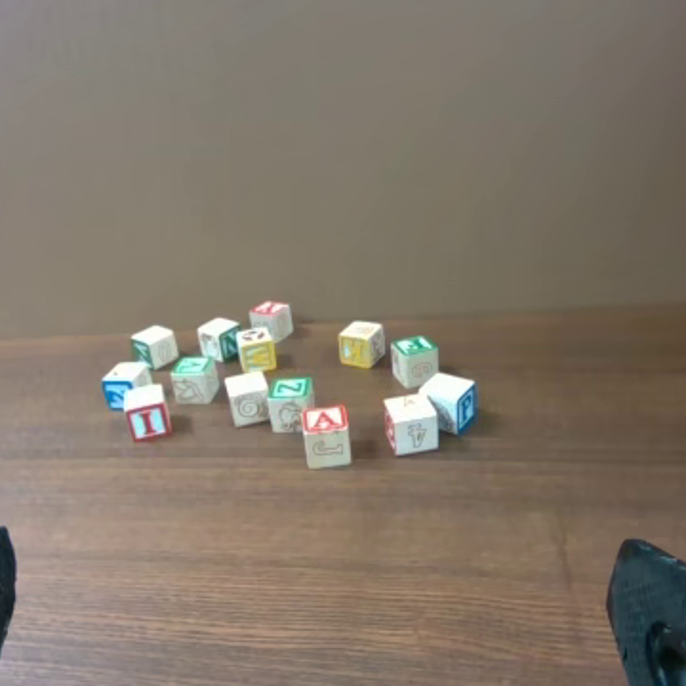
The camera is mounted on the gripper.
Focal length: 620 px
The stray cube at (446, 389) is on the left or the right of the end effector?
I'd say right.
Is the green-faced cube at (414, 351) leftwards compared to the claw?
No.
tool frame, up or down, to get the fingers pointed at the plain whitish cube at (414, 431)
Shift down.
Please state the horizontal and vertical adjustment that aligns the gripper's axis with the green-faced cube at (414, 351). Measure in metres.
Move the gripper 0.080 metres to the right and 0.142 metres down.
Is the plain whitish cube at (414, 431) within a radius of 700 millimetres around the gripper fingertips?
Yes.
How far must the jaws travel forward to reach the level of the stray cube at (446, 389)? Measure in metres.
Still 0.315 metres.
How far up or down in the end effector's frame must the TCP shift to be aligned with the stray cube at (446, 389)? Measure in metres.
For the arm to point straight at the stray cube at (446, 389), its up/down shift in the end effector's frame is 0.142 metres down.
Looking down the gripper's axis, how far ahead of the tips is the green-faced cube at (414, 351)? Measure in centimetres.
About 37.8 centimetres along the axis.
